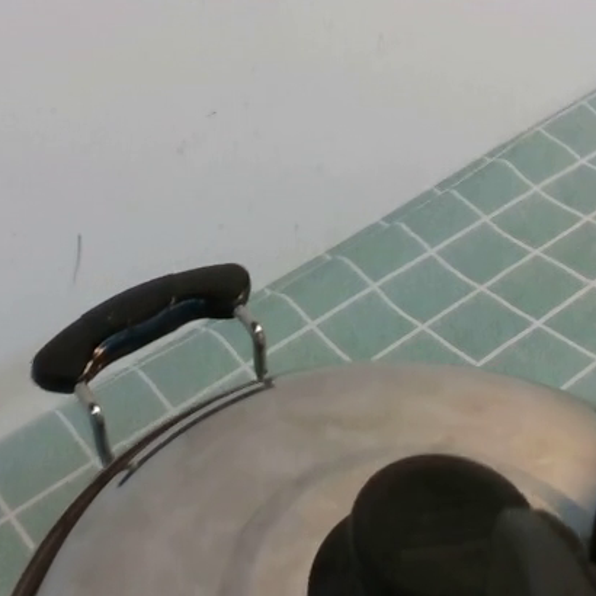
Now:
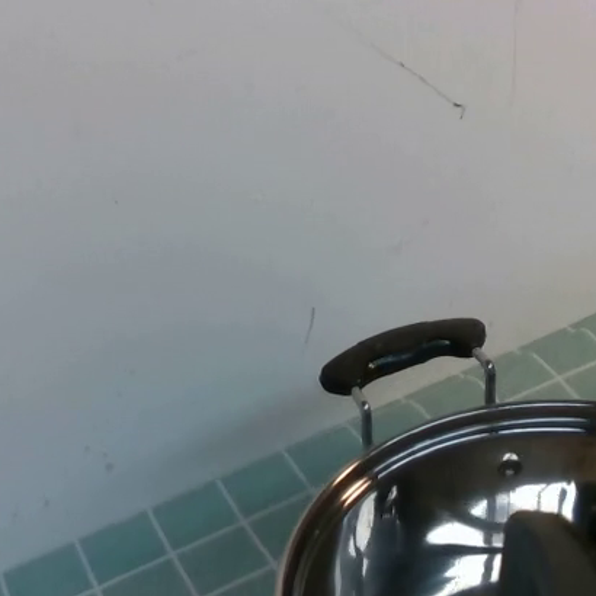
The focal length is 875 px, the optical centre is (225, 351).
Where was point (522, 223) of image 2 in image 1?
[326, 106]
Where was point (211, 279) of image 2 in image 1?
out of view
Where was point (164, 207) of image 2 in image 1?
out of view
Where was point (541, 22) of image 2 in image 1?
out of view
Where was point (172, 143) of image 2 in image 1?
out of view
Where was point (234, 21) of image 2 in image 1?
out of view
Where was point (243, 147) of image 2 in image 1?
out of view
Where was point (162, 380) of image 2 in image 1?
out of view
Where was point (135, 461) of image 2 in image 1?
out of view
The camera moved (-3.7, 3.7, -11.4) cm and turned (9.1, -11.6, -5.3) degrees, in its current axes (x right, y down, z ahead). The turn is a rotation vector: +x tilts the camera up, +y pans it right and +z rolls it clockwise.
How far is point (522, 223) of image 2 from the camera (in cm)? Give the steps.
In image 1: (326, 106)
Lens distortion: small
With the camera's turn undone = (326, 106) rotated by (-9.1, 11.6, 5.3) degrees = (523, 262)
Parallax in y = 262 - 223 = 39 px
Pixels from centre = 262 - 351 = -89 px
Depth = (focal length × move down - pixels from centre × move ahead) / parallax = (875 × 3.7 - (-89) × (-11.4)) / 39 = (3237.5 - 1014.6) / 39 = 2222.9 / 39 = 57.0 cm
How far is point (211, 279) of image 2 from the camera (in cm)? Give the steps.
In image 1: out of view, so can't triangulate
Depth ≈ 50.6 cm
